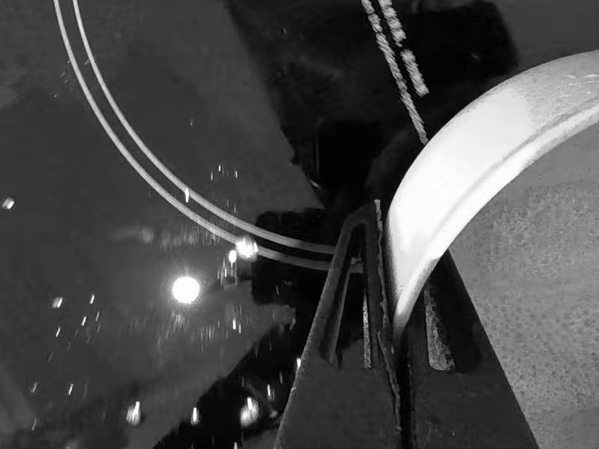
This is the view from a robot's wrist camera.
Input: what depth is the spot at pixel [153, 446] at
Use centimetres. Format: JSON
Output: {"answer_cm": 18.2}
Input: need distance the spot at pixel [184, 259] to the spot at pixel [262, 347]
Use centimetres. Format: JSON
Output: {"answer_cm": 4.1}
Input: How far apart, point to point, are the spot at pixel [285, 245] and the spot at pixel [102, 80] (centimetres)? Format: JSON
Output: {"answer_cm": 8.0}
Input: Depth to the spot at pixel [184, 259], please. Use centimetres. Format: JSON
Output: {"answer_cm": 17.0}
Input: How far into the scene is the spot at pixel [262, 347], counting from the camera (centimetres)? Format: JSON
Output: {"answer_cm": 17.4}
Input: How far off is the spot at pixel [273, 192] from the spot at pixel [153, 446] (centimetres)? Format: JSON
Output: {"answer_cm": 10.6}
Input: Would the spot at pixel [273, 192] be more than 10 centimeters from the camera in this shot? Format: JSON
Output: {"answer": true}
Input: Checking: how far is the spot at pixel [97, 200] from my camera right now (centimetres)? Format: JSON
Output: {"answer_cm": 16.9}
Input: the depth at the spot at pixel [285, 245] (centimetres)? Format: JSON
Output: {"answer_cm": 16.7}
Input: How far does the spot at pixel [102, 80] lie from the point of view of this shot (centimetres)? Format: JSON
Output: {"answer_cm": 16.3}
